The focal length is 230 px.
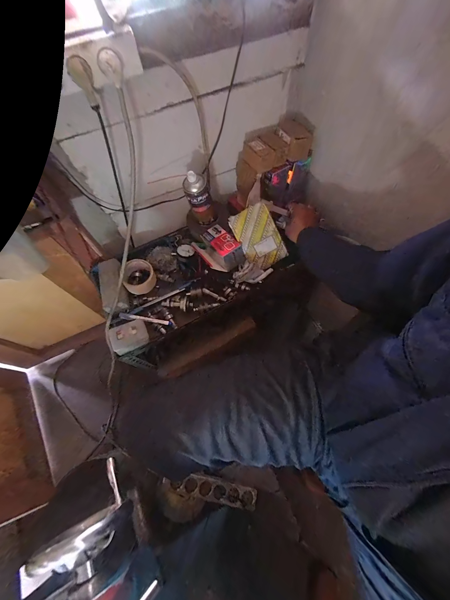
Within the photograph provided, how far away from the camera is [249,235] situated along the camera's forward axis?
2.058 ft

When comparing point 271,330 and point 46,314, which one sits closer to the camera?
point 271,330

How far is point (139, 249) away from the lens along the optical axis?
764mm

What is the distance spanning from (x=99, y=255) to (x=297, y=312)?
2.219ft

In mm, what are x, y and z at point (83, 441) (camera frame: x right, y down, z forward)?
(-628, 625, 1037)

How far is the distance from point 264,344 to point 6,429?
104.9 centimetres

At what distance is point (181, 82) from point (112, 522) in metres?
0.745

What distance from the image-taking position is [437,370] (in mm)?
182

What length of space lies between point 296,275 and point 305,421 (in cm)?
48.4

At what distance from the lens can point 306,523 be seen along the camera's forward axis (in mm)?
770

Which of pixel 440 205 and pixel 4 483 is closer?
pixel 440 205

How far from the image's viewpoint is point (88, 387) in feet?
3.612

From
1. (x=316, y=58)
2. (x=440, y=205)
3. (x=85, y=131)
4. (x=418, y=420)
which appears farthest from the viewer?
(x=316, y=58)

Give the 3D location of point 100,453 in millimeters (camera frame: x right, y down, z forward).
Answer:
(-378, 467, 714)

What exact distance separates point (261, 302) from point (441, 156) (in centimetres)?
54.4

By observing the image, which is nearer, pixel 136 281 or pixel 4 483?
pixel 136 281

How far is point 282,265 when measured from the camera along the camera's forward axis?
0.767 meters

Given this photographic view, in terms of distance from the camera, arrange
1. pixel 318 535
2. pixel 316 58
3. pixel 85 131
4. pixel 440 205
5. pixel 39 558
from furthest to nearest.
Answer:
1. pixel 318 535
2. pixel 316 58
3. pixel 85 131
4. pixel 440 205
5. pixel 39 558

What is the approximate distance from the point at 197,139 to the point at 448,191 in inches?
22.44

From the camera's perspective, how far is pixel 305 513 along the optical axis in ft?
2.600

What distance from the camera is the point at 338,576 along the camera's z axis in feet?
2.195

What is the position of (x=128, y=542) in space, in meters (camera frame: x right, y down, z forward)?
(-0.141, 0.357, 0.345)

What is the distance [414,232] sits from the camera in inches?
19.90
